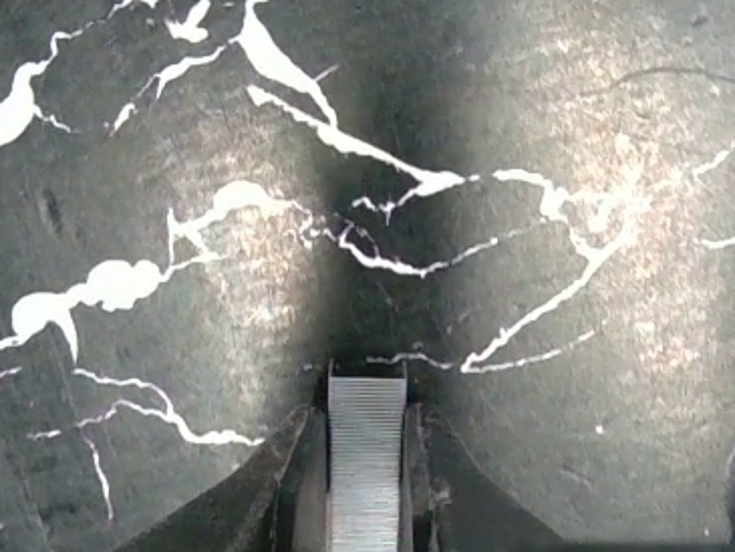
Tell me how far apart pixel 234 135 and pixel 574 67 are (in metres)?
0.055

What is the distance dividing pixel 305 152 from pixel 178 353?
4.2 centimetres

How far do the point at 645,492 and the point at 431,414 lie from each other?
4.1 centimetres

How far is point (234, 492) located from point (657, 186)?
8.3 centimetres

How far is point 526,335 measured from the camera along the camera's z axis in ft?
0.484

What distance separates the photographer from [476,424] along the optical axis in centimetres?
15.2

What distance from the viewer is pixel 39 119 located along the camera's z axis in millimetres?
146

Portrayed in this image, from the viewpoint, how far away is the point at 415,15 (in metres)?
0.137

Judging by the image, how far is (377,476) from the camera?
0.150 metres

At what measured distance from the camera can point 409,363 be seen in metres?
0.151

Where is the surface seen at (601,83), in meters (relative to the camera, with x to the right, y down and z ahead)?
(0.037, -0.030, 0.136)

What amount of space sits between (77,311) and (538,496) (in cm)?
8.8

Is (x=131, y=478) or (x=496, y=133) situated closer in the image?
(x=496, y=133)

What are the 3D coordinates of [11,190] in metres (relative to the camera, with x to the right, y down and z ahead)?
(-0.060, -0.014, 0.149)

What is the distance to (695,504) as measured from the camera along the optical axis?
153mm

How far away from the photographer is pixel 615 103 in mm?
137

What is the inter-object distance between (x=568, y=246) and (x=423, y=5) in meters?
0.045

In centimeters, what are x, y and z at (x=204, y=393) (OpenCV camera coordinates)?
(-2.9, 2.1, 15.6)

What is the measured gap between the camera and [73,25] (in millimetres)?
142
